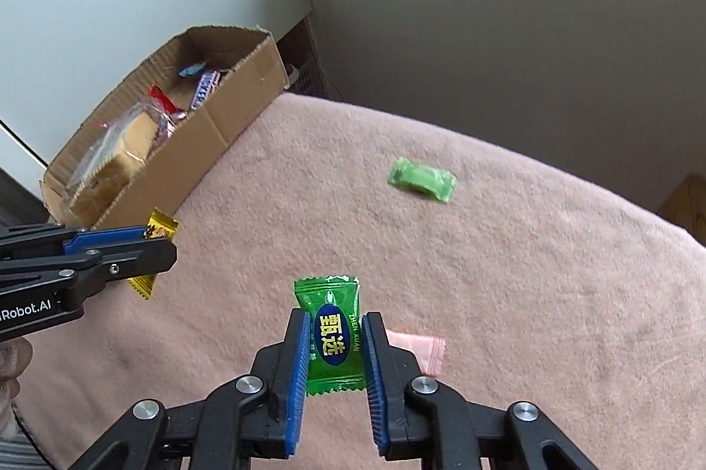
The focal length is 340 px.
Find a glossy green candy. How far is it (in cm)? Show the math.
Location: (410, 175)
Edges: (392, 168), (454, 189)
Span in pixels = √((454 − 392)² + (189 − 168)²) = 65 px
True span ≈ 4.9 cm
Depth = focal length × true span ÷ span in pixels = 340 × 4.9 ÷ 65 = 25.6 cm
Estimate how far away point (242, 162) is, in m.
0.28
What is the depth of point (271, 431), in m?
0.06
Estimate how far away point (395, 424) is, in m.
0.07
